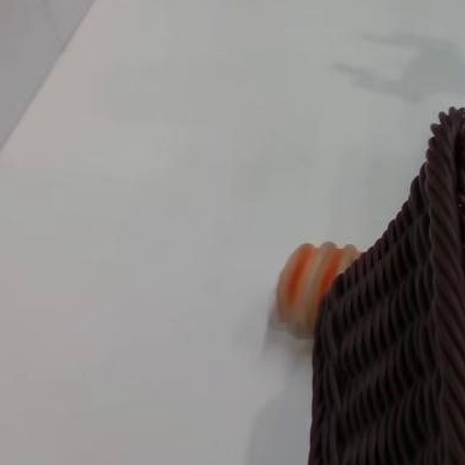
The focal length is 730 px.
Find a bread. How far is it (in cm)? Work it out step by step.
Pixel: (308, 282)
Endpoints: (284, 323), (332, 242)
Apparent size = √((332 − 284)² + (323 − 242)²) = 94 px
True size ≈ 6.5 cm
Depth = focal length × true size ÷ apparent size = 730 × 6.5 ÷ 94 = 50.5 cm
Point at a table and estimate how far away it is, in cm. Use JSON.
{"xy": [262, 79], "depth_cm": 71.4}
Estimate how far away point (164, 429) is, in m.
0.453
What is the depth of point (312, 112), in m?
0.666
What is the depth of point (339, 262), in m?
0.477
